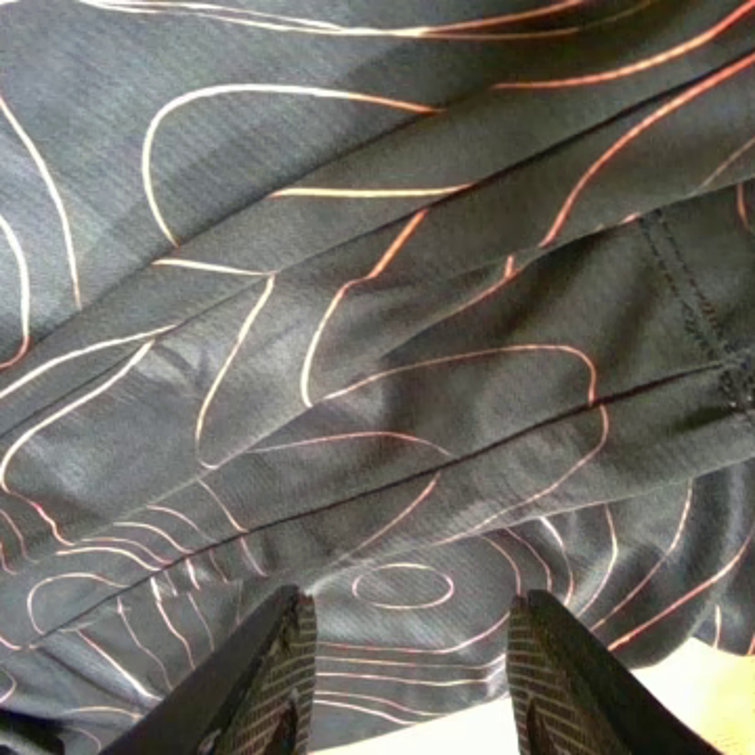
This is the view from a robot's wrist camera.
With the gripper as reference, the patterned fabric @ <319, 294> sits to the left.
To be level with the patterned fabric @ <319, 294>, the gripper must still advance 5.7 centimeters.
